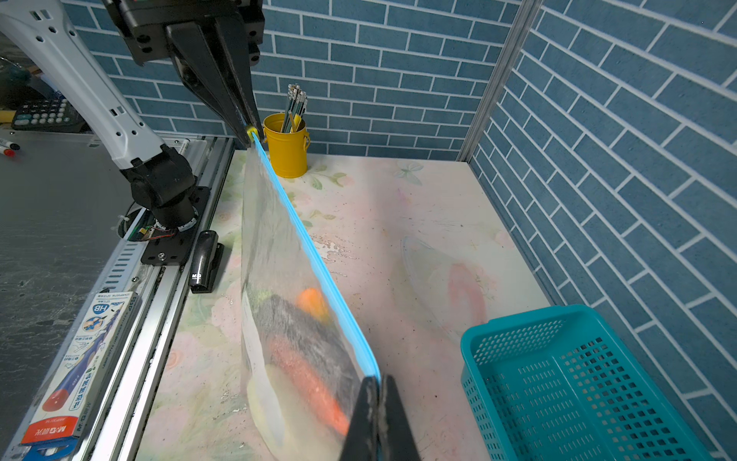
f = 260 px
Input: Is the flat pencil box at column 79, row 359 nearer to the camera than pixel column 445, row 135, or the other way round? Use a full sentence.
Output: Of pixel column 445, row 135 and the flat pencil box at column 79, row 359, the lower depth value goes to the flat pencil box at column 79, row 359.
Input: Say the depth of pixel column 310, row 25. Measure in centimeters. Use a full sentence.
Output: Seen from the camera, pixel column 310, row 25 lies at a depth of 58.2 centimeters.
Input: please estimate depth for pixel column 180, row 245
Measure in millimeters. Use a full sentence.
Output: Pixel column 180, row 245 has a depth from the camera of 489 millimeters.
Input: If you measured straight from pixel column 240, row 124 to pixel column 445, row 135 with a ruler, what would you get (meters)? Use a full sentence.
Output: In the real scene, pixel column 240, row 124 and pixel column 445, row 135 are separated by 0.762 meters, point to point.
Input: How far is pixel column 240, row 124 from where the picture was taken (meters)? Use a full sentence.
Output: Seen from the camera, pixel column 240, row 124 lies at a depth of 0.200 meters.
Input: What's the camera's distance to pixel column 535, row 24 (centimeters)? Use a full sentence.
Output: The depth of pixel column 535, row 24 is 62.2 centimeters.
